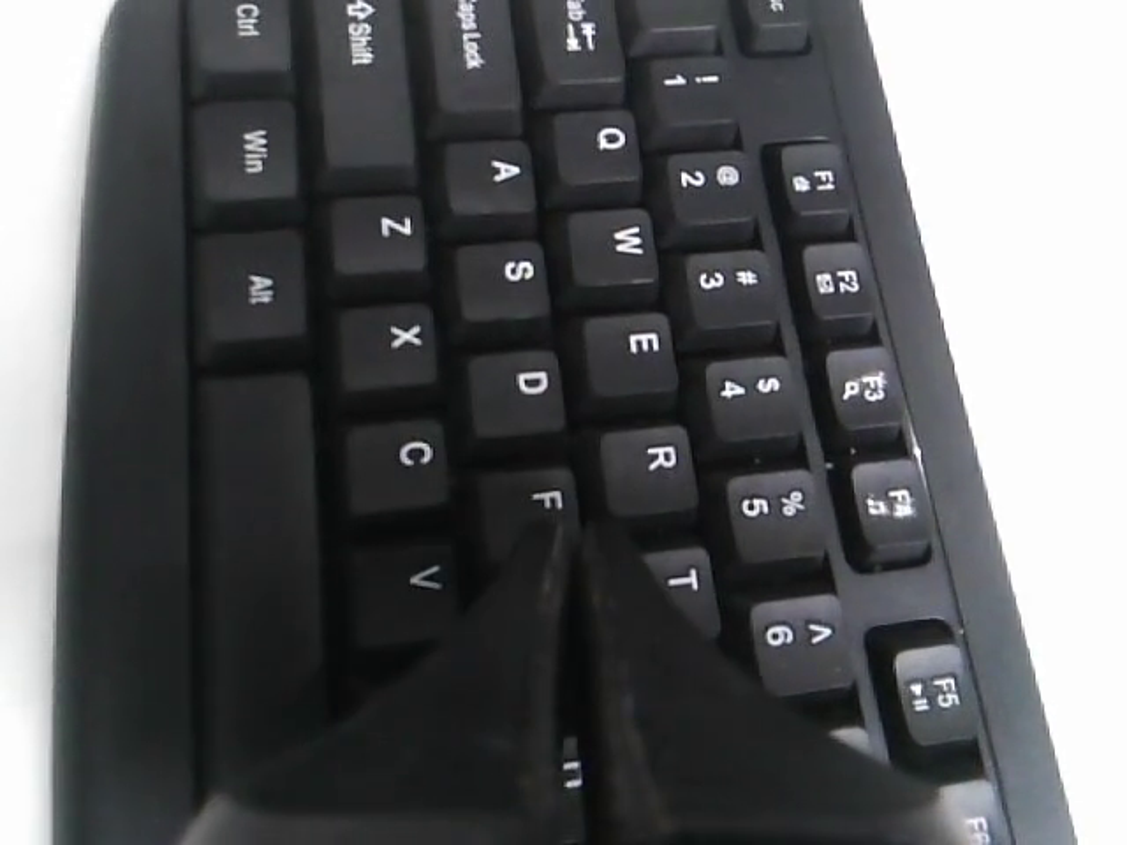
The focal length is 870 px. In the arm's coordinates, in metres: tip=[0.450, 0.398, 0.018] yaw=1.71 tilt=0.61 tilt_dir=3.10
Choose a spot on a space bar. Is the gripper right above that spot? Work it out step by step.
Space bar: pixel (265, 694)
Where the gripper would land: (565, 628)
Error right in the image ~ -0.041 m
Error up in the image ~ -0.009 m
Image right, in the arm's axes = (cos(yaw), sin(yaw)) = (cos(1.71), sin(1.71)) = (-0.139, 0.990)
Image up, in the arm's axes = (-sin(yaw), cos(yaw)) = (-0.990, -0.139)
Move = error right * image right + error up * image up = -0.041 * (-0.139, 0.990) + (-0.009) * (-0.990, -0.139) = (0.015, -0.039) m
New position = tip + move = (0.450, 0.398) + (0.015, -0.039) = (0.465, 0.359) m
Length of the move = sqrt(0.015**2 + (-0.039)**2) = 0.042 m
Lined up (within 0.02 m)? 0.042 >= 0.02, so no
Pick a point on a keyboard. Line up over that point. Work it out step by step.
Keyboard: pixel (448, 273)
Where the gripper would land: (565, 628)
Error right in the image ~ -0.020 m
Error up in the image ~ 0.054 m
Image right, in the arm's axes = (cos(yaw), sin(yaw)) = (cos(1.71), sin(1.71)) = (-0.139, 0.990)
Image up, in the arm's axes = (-sin(yaw), cos(yaw)) = (-0.990, -0.139)
Move = error right * image right + error up * image up = -0.020 * (-0.139, 0.990) + 0.054 * (-0.990, -0.139) = (-0.051, -0.027) m
New position = tip + move = (0.450, 0.398) + (-0.051, -0.027) = (0.399, 0.371) m
Length of the move = sqrt((-0.051)**2 + (-0.027)**2) = 0.058 m
Already lined up (within 0.02 m)? 0.058 >= 0.02, so no
